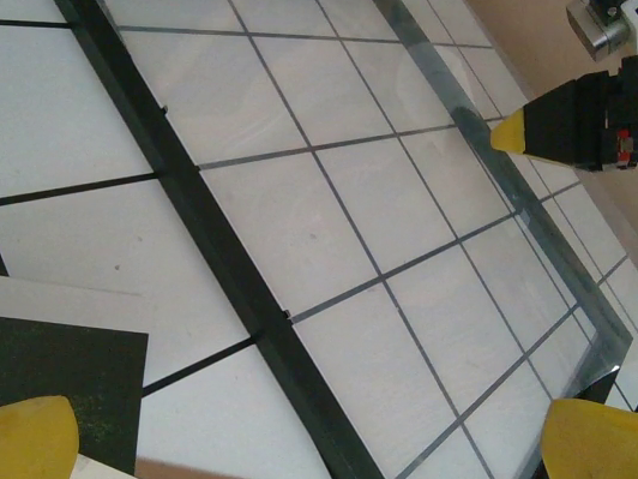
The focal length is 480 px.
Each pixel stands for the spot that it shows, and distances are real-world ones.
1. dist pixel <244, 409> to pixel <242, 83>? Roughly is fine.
The distance is about 209 mm.
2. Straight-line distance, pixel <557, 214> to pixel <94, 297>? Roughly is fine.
Best guess: 460 mm.
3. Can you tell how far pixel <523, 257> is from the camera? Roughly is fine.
The camera is 421 mm from pixel <523, 257>.
